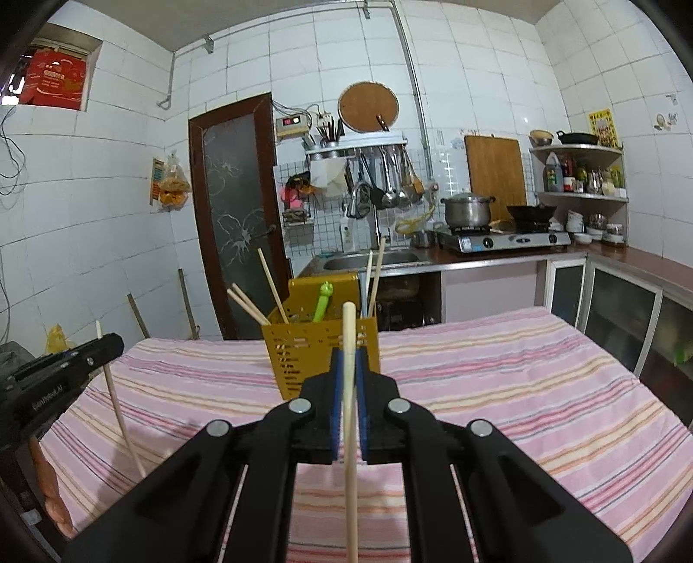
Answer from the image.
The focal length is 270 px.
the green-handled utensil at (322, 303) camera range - 0.4 m
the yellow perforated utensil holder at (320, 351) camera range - 0.3 m
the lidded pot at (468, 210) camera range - 1.2 m
